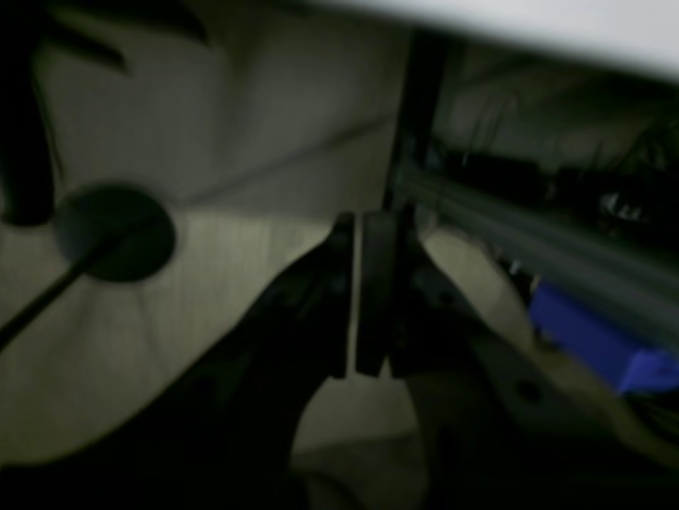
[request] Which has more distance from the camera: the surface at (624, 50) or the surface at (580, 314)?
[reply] the surface at (580, 314)
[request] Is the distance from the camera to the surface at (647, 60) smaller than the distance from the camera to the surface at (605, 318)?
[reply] yes
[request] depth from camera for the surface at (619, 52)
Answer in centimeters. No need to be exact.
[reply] ~12 cm
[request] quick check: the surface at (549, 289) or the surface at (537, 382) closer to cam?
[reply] the surface at (537, 382)
